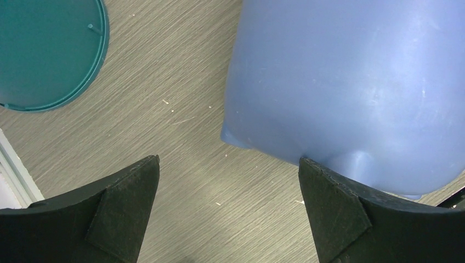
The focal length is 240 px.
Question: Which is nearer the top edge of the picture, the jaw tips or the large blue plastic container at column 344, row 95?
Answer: The large blue plastic container at column 344, row 95

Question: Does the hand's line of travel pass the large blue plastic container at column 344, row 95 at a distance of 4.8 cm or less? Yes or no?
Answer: No

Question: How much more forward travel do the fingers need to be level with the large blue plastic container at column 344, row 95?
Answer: ~1.4 cm

